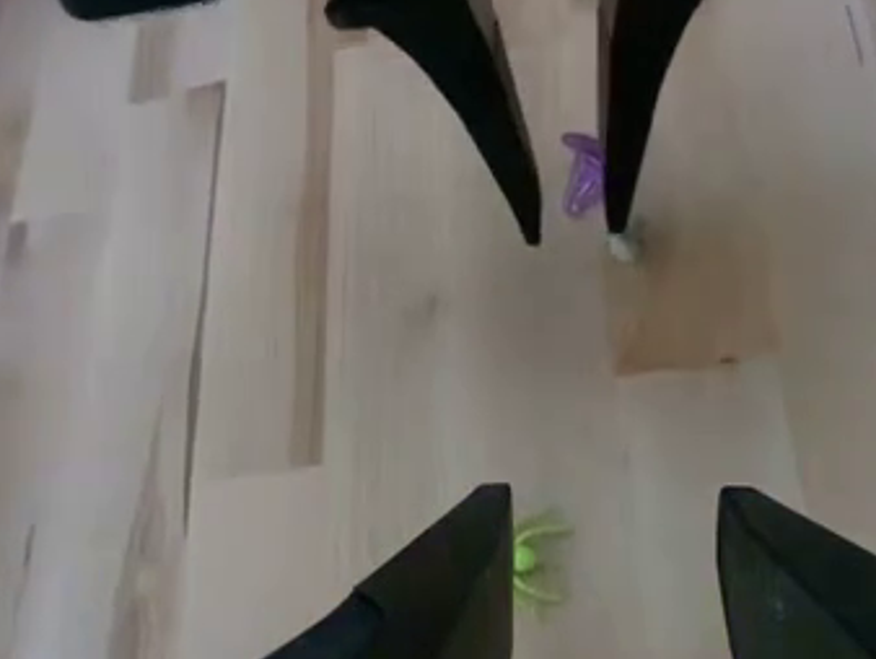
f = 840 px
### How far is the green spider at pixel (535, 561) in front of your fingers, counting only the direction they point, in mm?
around 92 mm

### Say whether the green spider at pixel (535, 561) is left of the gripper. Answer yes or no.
yes

